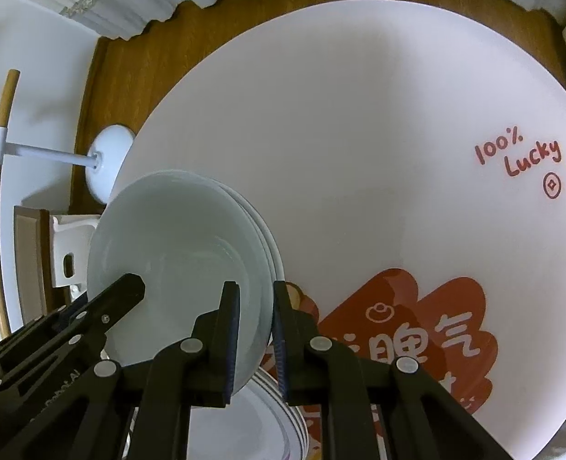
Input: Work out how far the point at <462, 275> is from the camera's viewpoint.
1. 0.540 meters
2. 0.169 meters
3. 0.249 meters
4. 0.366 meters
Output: 2.
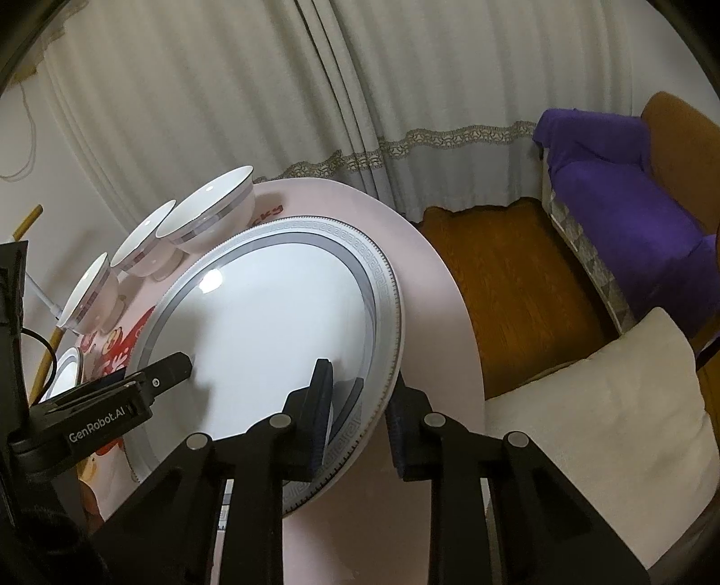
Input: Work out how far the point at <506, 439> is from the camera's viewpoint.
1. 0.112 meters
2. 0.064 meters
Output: 2.
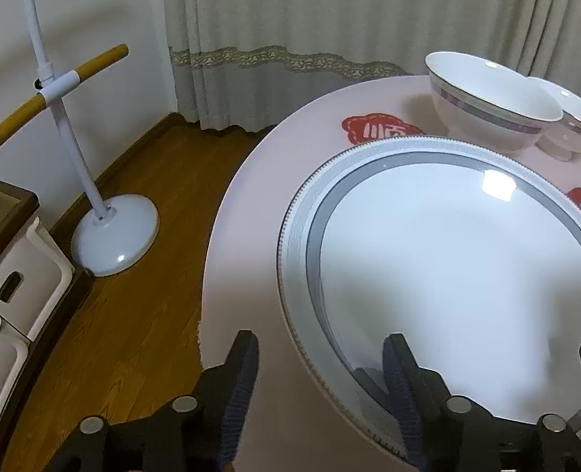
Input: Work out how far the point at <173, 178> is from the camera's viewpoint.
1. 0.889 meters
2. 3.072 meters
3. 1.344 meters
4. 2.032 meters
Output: 3.
